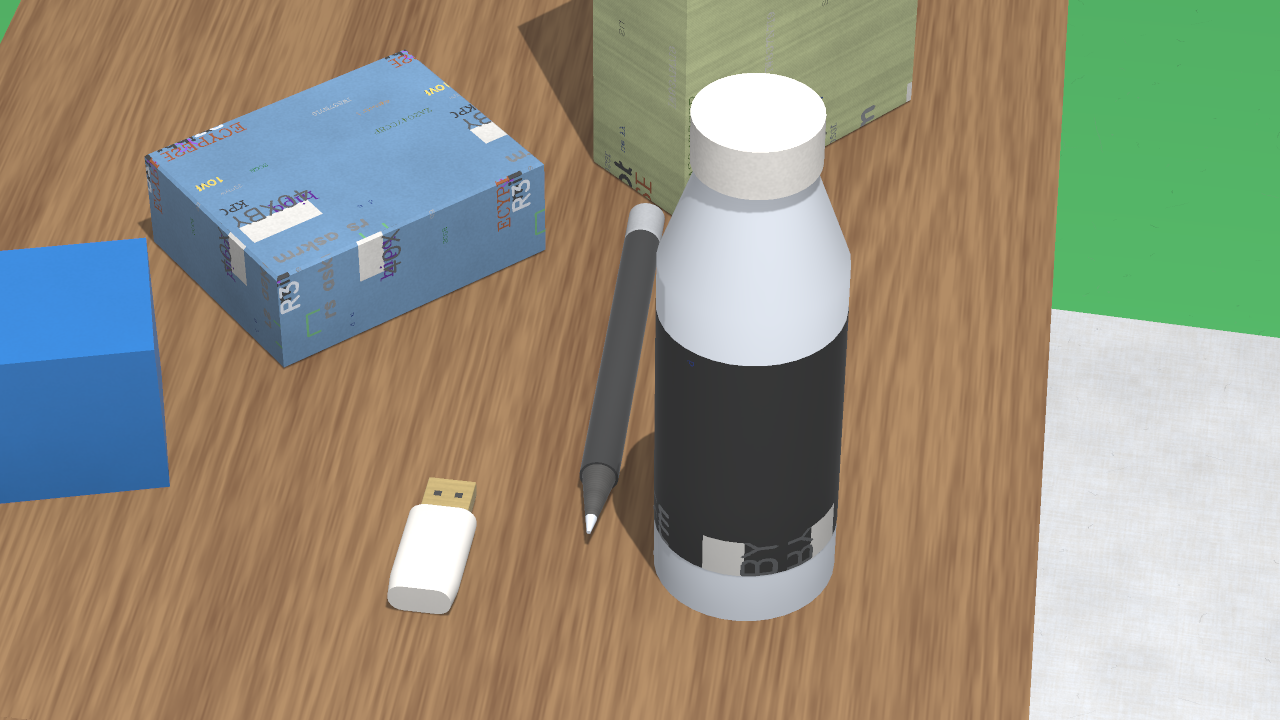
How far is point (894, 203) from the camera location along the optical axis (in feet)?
3.094

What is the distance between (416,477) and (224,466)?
49mm

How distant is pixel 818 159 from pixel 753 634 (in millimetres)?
129

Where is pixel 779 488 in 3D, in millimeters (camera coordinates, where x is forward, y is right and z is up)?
(789, 33, -30)

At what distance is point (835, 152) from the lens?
0.961 m

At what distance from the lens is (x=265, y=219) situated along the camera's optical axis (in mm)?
886

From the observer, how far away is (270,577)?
2.713ft

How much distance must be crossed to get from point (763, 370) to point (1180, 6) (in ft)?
9.064

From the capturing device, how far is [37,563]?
32.69 inches

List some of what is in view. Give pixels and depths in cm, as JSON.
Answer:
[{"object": "plug", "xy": [434, 548], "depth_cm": 82.2}, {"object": "box", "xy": [346, 205], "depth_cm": 89.1}]

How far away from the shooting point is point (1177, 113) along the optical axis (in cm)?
331.0

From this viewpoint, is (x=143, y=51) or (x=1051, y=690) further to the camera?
(x=1051, y=690)

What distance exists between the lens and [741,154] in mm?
735

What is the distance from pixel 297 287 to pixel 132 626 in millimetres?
108

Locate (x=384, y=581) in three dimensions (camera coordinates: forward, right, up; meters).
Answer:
(0.826, -0.062, -0.054)

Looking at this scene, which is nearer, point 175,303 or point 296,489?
point 296,489

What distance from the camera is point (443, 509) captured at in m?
0.833
